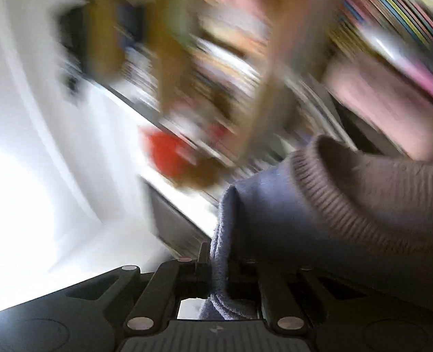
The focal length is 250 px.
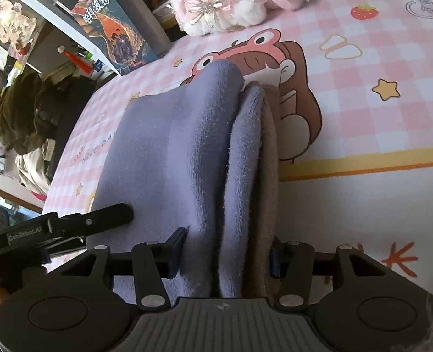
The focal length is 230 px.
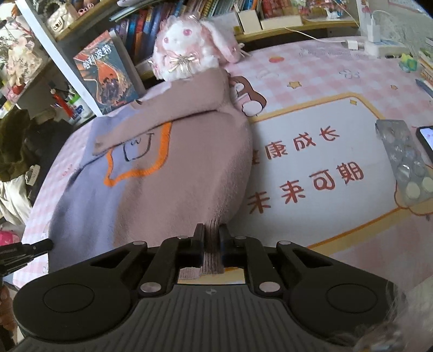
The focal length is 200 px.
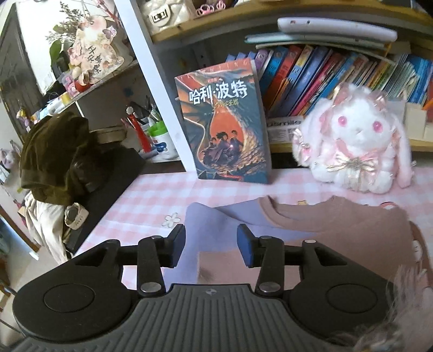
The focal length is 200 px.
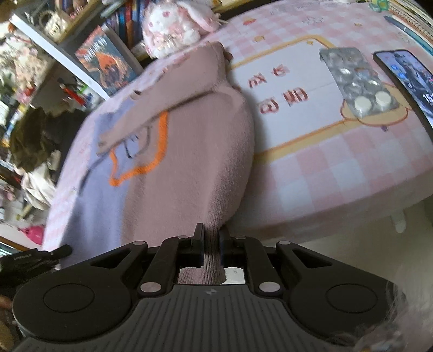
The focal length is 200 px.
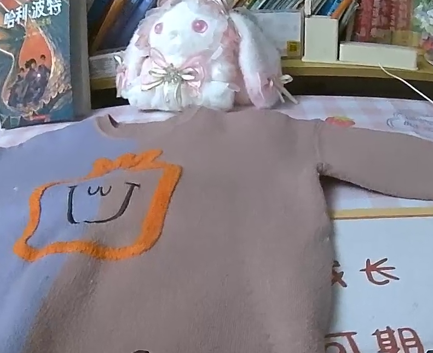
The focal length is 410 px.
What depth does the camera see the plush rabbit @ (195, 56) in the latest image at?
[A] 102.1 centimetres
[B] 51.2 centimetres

[B]

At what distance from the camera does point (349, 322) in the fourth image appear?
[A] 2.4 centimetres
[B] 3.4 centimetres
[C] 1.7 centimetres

[B]

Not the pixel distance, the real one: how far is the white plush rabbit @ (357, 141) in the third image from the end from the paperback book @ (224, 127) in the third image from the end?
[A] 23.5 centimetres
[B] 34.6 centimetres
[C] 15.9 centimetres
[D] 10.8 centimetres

[A]

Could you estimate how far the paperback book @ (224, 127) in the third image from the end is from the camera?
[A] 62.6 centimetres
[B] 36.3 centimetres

[B]

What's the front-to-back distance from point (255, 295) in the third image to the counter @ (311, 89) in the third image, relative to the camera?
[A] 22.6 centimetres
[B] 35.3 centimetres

[A]

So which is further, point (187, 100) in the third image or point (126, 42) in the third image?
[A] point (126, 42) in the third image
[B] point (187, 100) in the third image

[A]

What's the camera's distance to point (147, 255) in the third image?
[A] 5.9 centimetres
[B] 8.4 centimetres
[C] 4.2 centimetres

[B]

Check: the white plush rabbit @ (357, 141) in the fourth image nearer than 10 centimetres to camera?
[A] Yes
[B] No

[B]

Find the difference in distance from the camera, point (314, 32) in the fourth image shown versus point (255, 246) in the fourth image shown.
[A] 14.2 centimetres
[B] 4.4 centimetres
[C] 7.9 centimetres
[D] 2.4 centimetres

[A]

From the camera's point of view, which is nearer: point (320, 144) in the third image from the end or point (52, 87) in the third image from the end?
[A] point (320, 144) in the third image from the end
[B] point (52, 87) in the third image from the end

[A]

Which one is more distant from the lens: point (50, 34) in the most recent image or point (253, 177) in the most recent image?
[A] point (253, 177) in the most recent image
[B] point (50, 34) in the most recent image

[B]

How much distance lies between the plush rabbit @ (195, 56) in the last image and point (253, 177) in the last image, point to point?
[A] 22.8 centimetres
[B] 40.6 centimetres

[A]

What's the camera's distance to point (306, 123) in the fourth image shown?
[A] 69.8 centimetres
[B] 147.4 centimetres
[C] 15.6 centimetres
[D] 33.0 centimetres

[D]

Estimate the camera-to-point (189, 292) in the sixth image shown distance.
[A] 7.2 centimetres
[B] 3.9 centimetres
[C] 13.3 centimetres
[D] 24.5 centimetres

[D]

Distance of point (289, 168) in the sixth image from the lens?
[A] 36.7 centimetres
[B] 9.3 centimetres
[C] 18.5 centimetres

[A]

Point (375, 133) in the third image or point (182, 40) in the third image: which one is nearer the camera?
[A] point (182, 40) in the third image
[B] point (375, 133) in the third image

[B]

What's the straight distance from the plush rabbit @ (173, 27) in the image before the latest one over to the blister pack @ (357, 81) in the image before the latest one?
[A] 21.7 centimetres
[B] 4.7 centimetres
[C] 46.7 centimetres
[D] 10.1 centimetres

[C]

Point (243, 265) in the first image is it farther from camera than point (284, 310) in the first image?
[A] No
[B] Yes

[B]

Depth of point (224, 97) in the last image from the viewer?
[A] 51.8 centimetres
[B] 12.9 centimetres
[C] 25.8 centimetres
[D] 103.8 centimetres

[A]

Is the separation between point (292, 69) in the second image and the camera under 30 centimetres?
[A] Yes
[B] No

[A]

